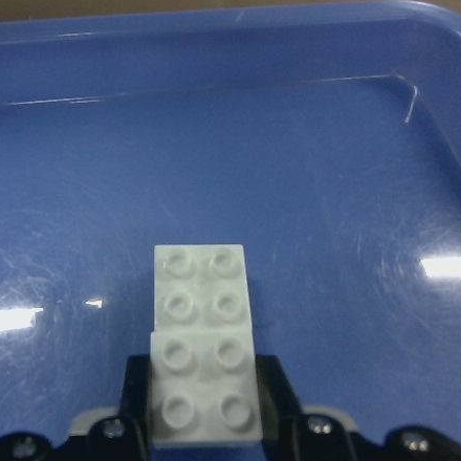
offset to the assembled white studded blocks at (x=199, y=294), gripper frame ... Left by 0.0 inches, up by 1.2 inches and forward by 0.3 inches
